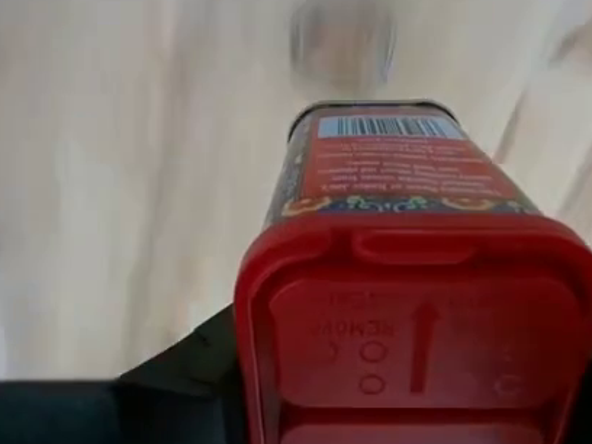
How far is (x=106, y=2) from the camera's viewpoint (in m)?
0.229

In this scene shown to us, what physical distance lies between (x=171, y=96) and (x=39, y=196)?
3.97 inches

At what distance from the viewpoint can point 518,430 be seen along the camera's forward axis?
0.214ft

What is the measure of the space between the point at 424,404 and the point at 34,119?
261 mm

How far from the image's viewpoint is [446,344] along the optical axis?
0.059m

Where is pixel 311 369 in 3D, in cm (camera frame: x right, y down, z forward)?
(0.2, 2.0, 6.3)

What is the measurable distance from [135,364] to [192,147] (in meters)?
0.155

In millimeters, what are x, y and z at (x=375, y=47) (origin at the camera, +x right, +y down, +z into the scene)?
(38, -83, 220)

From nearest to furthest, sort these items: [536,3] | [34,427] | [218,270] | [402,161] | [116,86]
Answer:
1. [34,427]
2. [402,161]
3. [536,3]
4. [116,86]
5. [218,270]

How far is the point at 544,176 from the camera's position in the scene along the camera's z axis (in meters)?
0.231

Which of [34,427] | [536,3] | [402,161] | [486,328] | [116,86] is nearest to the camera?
[34,427]

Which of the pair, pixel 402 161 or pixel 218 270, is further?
pixel 218 270

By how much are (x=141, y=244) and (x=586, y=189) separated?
0.246 meters

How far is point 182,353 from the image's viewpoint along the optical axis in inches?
2.79

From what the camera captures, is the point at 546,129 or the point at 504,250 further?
the point at 546,129

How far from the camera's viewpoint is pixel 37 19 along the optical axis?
23.7 cm

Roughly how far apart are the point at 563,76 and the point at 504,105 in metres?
0.030

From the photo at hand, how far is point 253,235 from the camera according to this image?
0.873 ft

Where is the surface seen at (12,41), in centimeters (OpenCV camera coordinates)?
(-14.0, -9.0, 24.3)

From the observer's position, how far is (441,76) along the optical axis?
0.722 ft

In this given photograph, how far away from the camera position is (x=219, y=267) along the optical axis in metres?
0.277

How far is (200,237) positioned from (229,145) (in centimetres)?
5.7

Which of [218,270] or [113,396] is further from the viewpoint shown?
[218,270]
